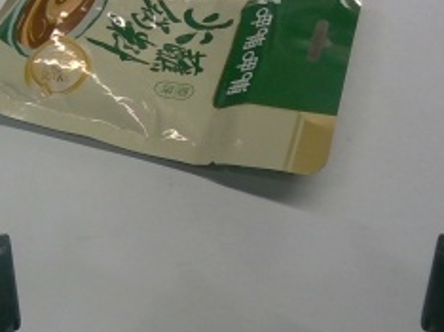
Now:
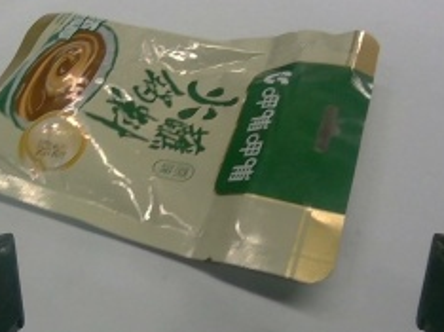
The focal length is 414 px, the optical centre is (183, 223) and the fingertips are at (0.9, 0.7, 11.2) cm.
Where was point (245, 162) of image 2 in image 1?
[242, 76]
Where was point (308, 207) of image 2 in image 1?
[302, 112]
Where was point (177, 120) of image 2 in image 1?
[175, 45]
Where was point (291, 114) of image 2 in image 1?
[284, 30]
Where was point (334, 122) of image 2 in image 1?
[325, 35]
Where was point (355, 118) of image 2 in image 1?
[346, 29]
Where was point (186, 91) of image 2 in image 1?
[182, 19]
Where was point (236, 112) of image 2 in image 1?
[231, 34]
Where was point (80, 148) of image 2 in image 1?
[84, 72]
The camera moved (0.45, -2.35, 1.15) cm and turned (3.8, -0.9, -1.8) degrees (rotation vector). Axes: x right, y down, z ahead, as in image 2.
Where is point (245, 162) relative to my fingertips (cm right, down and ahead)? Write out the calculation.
Same point in image 1: (242, 76)
Lens distortion: small
Without the rotation = (242, 76) rotated by (-3.8, 0.9, 1.8) degrees = (251, 108)
Disparity in y = 108 − 162 = -54 px
Pixels from centre = 108 − 223 = -115 px
Depth = (focal length × move down − pixels from centre × move ahead) / disparity = (414 × (-2.35) − (-115) × 1.15) / (-54) = (-972.9 − (-132.25)) / (-54) = -840.65 / (-54) = 15.6 cm
Right of the camera = (x − centre x) × depth / focal length = (245 − 183) × 15.6 / 414 = 2.3 cm
Down from the camera = (y − centre y) × depth / focal length = (162 − 223) × 15.6 / 414 = -2.3 cm
Offset = (right, down, depth) − fingertips = (2.3, -2.3, 15.6) − (0.9, 0.7, 11.2) = (1.4, -3.0, 4.4) cm
Between the fingers? no
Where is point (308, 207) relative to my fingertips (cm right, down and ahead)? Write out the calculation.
Same point in image 1: (302, 112)
Lens distortion: small
Without the rotation = (302, 112) rotated by (-3.8, 0.9, 1.8) degrees = (310, 144)
Disparity in y = 144 − 207 = -63 px
Pixels from centre = 144 − 223 = -79 px
Depth = (focal length × move down − pixels from centre × move ahead) / disparity = (414 × (-2.35) − (-79) × 1.15) / (-63) = (-972.9 − (-90.85)) / (-63) = -882.05 / (-63) = 14.0 cm
Right of the camera = (x − centre x) × depth / focal length = (308 − 183) × 14.0 / 414 = 4.2 cm
Down from the camera = (y − centre y) × depth / focal length = (207 − 223) × 14.0 / 414 = -0.5 cm
Offset = (right, down, depth) − fingertips = (4.2, -0.5, 14.0) − (0.9, 0.7, 11.2) = (3.3, -1.2, 2.8) cm
Between the fingers? no
